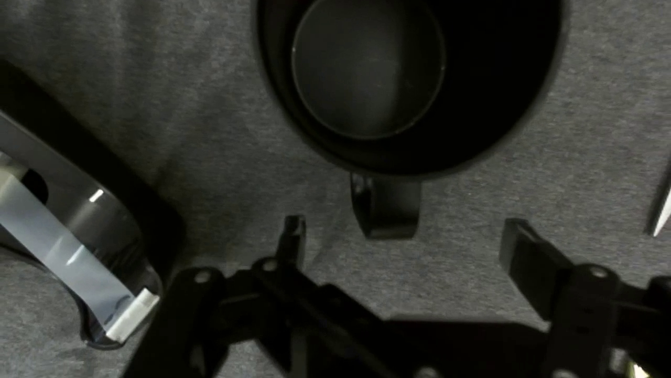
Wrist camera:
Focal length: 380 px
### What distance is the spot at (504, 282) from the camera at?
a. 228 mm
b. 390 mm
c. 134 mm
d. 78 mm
a.

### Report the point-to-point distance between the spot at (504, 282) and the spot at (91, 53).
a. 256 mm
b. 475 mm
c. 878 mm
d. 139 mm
a.

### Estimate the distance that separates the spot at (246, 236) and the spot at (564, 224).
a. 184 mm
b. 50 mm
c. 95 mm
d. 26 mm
a.

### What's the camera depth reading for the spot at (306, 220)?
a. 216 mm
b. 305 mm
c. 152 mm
a.

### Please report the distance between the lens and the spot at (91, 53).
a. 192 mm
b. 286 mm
a.

